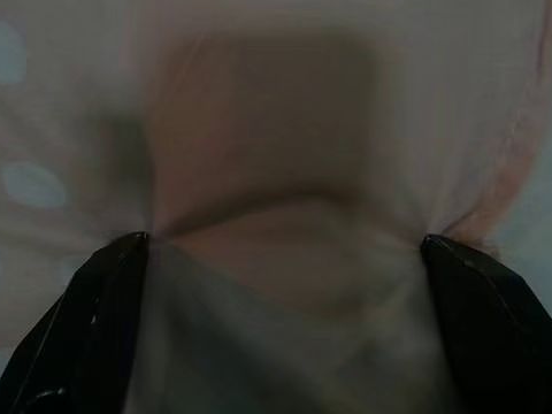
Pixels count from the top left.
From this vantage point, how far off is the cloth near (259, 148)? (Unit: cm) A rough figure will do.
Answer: 10
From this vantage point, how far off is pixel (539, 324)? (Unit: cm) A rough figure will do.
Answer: 8
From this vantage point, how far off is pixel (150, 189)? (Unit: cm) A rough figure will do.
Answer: 10
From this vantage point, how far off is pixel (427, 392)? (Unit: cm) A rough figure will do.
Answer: 10
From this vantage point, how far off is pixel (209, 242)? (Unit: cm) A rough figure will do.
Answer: 10
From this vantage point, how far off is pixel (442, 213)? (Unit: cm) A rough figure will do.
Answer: 11
